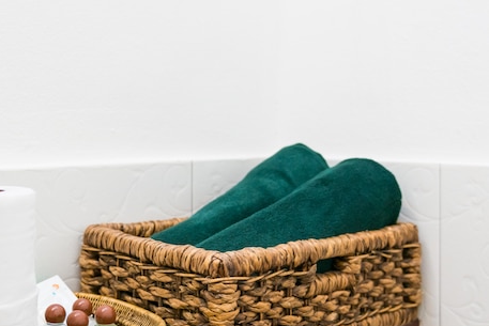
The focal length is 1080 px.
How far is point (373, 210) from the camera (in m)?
1.268
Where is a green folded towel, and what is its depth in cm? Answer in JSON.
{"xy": [319, 210], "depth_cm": 122.1}
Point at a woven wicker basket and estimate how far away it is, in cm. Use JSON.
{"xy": [257, 293], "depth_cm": 110.2}
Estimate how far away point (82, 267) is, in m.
1.270
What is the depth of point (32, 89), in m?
1.241
